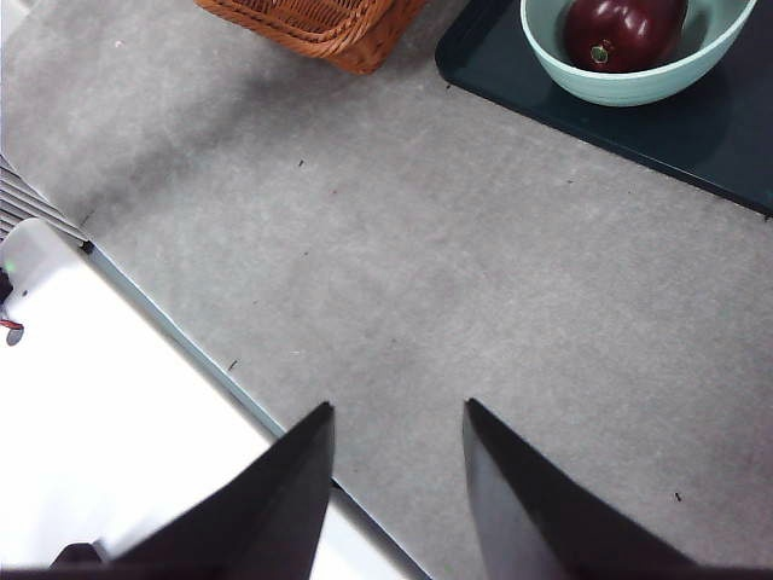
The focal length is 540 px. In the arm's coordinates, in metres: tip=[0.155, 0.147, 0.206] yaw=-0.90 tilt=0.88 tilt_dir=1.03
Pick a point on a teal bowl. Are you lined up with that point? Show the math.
Teal bowl: pixel (713, 27)
Spot straight below the gripper: (536, 488)
Offset right in the picture ≈ 0.130 m
Offset up in the picture ≈ 0.247 m
Picture right, in the arm's axes = (cos(yaw), sin(yaw)) = (cos(-0.90), sin(-0.90)) = (0.622, -0.783)
Picture up, in the arm's axes = (-sin(yaw), cos(yaw)) = (0.783, 0.622)
Move = offset right * picture right + offset up * picture up = 0.130 * (0.622, -0.783) + 0.247 * (0.783, 0.622) = (0.274, 0.052) m
Goal = tip + move = (0.155, 0.147) + (0.274, 0.052) = (0.429, 0.199) m
Distance to move = sqrt(0.274^2 + 0.052^2) = 0.279 m
Lined up (within 0.02 m)? 0.279 >= 0.02, so no
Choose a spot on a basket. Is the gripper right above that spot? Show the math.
Basket: pixel (353, 33)
Spot straight below the gripper: (536, 488)
Offset right in the picture ≈ -0.077 m
Offset up in the picture ≈ 0.273 m
Picture right, in the arm's axes = (cos(yaw), sin(yaw)) = (cos(-0.90), sin(-0.90)) = (0.622, -0.783)
Picture up, in the arm's axes = (-sin(yaw), cos(yaw)) = (0.783, 0.622)
Move = offset right * picture right + offset up * picture up = -0.077 * (0.622, -0.783) + 0.273 * (0.783, 0.622) = (0.166, 0.230) m
Goal = tip + move = (0.155, 0.147) + (0.166, 0.230) = (0.321, 0.377) m
Distance to move = sqrt(0.166^2 + 0.230^2) = 0.284 m
Lined up (within 0.02 m)? 0.284 >= 0.02, so no
